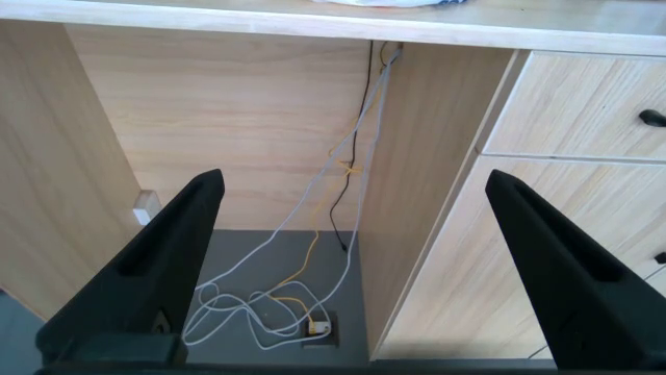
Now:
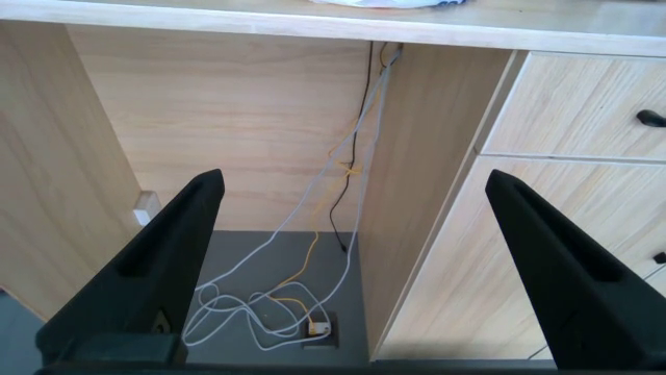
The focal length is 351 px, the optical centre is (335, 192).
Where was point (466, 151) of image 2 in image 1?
[467, 151]
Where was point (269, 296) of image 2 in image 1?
[269, 295]
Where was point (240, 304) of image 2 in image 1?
[240, 303]
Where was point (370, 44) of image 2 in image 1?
[371, 43]
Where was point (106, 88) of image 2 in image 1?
[106, 86]
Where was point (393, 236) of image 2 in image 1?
[394, 236]
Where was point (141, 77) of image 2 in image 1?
[140, 76]
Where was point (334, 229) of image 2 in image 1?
[334, 228]
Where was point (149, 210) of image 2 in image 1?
[149, 210]
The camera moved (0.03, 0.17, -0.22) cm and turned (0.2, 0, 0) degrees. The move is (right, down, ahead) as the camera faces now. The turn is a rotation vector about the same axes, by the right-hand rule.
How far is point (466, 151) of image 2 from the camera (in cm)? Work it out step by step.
Match in image 1: (467, 151)
Lens distortion: small
Without the rotation = (467, 151) rotated by (-0.2, 0, 0) degrees = (467, 152)
Disparity in x = 467 - 466 = 1 px, too small to triangulate
Estimated depth ≈ 43.1 cm
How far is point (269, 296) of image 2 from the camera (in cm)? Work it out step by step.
Match in image 1: (269, 295)
Lens distortion: small
Without the rotation = (269, 295) rotated by (-0.2, 0, 0) degrees = (269, 296)
Disparity in x = 269 - 269 = 0 px, too small to triangulate
Estimated depth ≈ 114.5 cm
